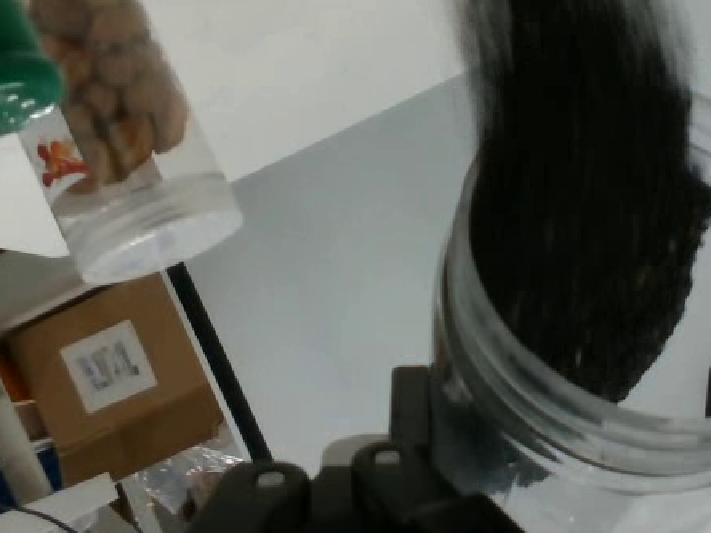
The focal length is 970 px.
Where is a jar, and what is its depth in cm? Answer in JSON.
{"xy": [141, 199], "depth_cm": 34.8}
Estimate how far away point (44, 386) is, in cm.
132.7
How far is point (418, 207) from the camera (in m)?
1.05
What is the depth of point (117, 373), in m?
1.33
